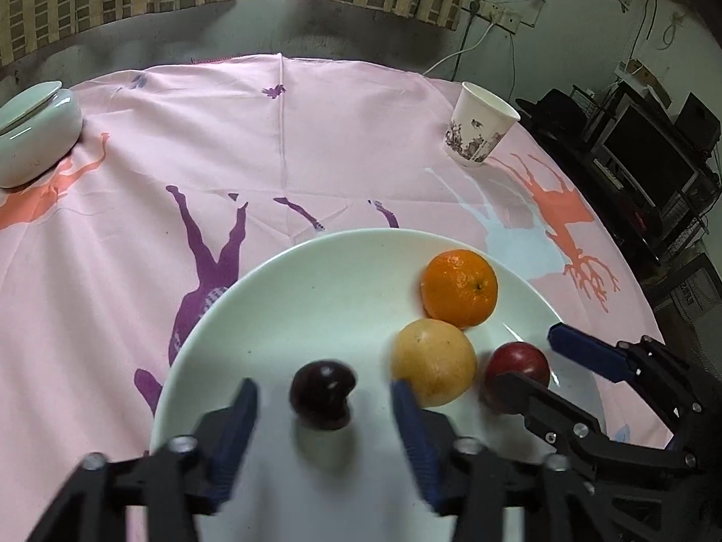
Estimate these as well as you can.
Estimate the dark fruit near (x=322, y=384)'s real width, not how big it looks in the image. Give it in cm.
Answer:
The dark fruit near (x=322, y=384): about 2.5 cm.
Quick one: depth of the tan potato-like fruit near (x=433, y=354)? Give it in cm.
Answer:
That's 14.1 cm.
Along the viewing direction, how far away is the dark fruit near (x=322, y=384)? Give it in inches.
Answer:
Roughly 5.1 in from the viewpoint.
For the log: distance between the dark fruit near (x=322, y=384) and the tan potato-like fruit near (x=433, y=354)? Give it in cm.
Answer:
Approximately 5.4 cm.
